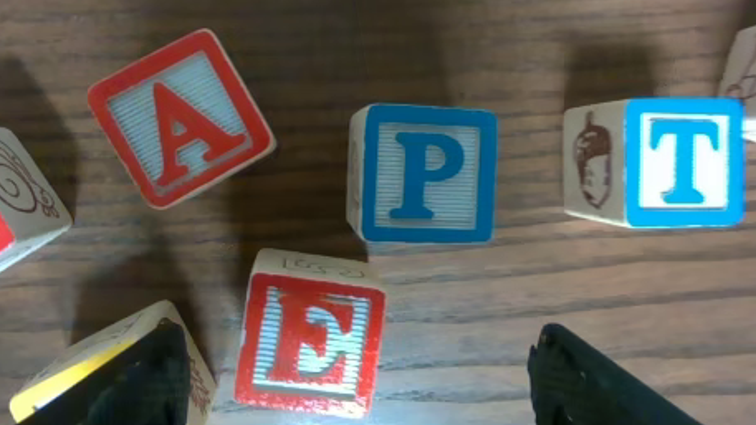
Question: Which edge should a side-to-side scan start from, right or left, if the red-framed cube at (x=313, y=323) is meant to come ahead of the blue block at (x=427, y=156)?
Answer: Left

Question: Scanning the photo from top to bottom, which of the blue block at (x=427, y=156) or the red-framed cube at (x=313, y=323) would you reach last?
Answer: The red-framed cube

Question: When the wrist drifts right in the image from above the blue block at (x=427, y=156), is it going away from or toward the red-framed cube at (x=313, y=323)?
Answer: Away from

